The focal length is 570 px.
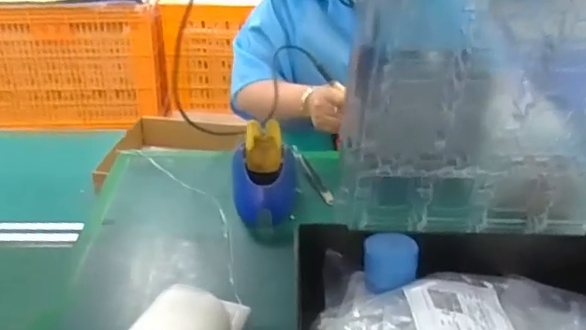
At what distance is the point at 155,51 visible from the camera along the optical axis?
175.9 centimetres

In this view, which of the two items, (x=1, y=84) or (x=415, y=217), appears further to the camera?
(x=1, y=84)

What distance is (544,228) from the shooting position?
1.445 ft

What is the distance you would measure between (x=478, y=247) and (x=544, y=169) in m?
0.114

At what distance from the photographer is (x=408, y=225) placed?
442 millimetres

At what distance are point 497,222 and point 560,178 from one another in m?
0.056

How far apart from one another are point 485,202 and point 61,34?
1596 millimetres

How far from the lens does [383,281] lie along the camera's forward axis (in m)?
0.409

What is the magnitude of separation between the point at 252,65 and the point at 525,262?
0.712m

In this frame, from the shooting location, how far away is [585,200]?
42.0 cm

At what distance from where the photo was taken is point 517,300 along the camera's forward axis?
424 mm

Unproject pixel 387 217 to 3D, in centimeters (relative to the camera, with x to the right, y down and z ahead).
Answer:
(7.1, 4.0, 44.1)

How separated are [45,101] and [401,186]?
1.652 metres

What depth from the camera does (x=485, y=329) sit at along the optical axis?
0.374 m

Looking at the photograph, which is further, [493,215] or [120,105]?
[120,105]

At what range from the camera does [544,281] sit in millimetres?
471

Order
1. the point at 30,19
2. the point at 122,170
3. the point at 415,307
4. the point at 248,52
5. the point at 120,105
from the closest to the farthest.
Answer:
1. the point at 415,307
2. the point at 122,170
3. the point at 248,52
4. the point at 30,19
5. the point at 120,105

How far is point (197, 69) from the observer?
1799 millimetres

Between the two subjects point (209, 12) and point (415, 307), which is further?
point (209, 12)

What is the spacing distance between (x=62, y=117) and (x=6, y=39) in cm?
30.8

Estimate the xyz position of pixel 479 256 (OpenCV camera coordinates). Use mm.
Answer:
(158, 77, 495)

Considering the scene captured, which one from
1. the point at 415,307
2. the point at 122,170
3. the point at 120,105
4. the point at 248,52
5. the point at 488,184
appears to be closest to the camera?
the point at 415,307

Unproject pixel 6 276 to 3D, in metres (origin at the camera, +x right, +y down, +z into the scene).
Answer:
(-0.443, 0.172, 0.864)
